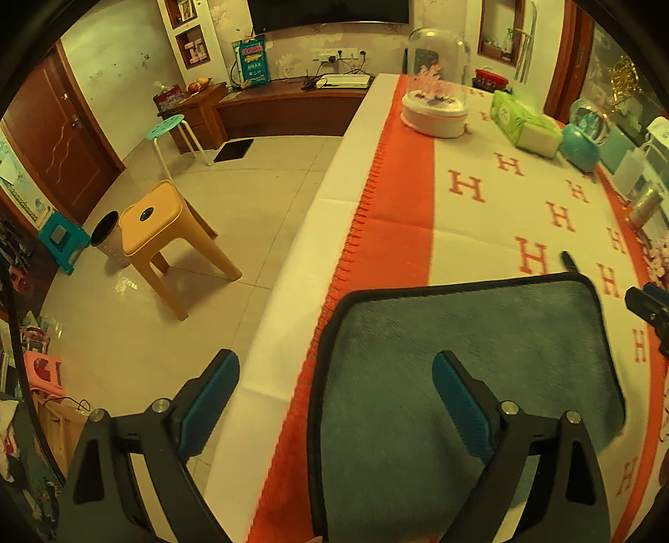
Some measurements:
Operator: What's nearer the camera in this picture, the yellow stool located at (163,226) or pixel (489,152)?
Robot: pixel (489,152)
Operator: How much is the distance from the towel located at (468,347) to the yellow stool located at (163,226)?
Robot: 0.91m
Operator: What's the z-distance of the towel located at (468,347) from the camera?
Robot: 0.17m
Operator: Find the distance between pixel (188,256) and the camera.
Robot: 1.21m
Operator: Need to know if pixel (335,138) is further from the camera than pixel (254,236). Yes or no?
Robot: yes
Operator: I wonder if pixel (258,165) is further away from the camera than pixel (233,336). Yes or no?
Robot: yes
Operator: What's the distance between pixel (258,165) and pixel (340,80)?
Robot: 0.79m
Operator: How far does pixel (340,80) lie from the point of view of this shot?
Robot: 1.29m
